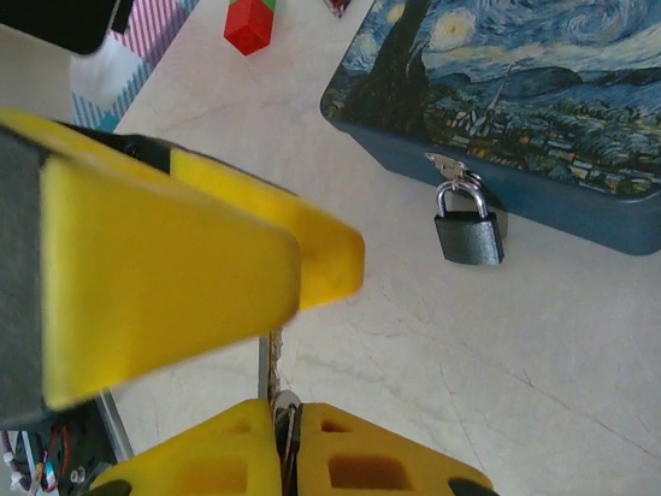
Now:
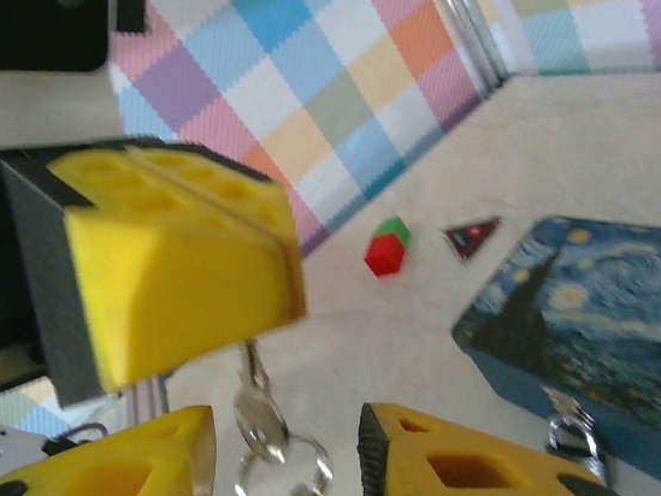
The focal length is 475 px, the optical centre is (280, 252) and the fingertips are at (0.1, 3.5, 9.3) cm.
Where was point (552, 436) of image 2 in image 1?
[440, 205]
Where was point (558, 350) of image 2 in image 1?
[441, 105]
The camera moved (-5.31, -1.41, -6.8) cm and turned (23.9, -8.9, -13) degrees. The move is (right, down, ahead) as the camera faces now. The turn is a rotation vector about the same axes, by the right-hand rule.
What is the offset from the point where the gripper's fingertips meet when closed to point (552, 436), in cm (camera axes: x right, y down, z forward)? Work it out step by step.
Same point in image 1: (440, 205)
Lens distortion: small, but the point shifts too little to triangulate reliably
Estimated depth ~ 29.0 cm
Right of the camera ~ 16.8 cm
Down from the camera ~ 11.4 cm
Offset = (right, down, depth) - fingertips = (16.8, 11.4, 29.0) - (0.1, 3.5, 9.3) = (16.7, 7.9, 19.7) cm
Would the fingertips close on that exact spot? no
